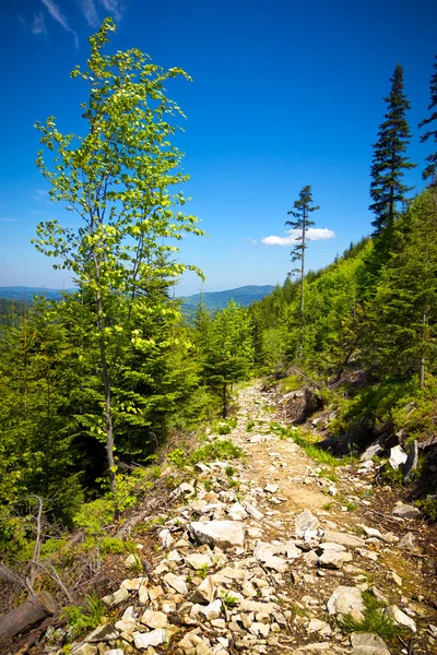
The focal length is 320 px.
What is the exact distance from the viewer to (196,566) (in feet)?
15.2

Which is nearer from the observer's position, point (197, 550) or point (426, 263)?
point (197, 550)

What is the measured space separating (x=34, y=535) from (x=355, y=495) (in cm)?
845

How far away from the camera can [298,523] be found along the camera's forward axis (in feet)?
19.6

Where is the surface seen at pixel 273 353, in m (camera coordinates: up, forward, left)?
(-3.40, 41.97, -7.32)

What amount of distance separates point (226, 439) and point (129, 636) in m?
8.17

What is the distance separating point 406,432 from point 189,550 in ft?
22.9

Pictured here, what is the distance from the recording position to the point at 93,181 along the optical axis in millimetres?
5938

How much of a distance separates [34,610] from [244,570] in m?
2.70

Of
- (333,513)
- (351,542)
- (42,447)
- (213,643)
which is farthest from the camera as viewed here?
(42,447)

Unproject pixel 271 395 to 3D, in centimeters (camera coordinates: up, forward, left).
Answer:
(-578, 2681, -449)

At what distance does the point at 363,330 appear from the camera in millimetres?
18062

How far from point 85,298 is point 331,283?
60.3 metres

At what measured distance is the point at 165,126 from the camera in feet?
18.8

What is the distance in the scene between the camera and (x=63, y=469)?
1157cm

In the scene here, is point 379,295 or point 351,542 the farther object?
point 379,295

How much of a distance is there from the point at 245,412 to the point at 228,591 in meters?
16.5

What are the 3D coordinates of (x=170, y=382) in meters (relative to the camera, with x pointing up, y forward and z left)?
(-2.35, 13.46, 2.02)

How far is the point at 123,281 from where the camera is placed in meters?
6.05

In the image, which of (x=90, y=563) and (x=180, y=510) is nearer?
(x=90, y=563)

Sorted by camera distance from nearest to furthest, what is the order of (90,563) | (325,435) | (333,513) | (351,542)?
(90,563)
(351,542)
(333,513)
(325,435)

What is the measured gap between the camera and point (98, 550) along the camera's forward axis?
4766mm

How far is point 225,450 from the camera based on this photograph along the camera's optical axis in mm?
9617
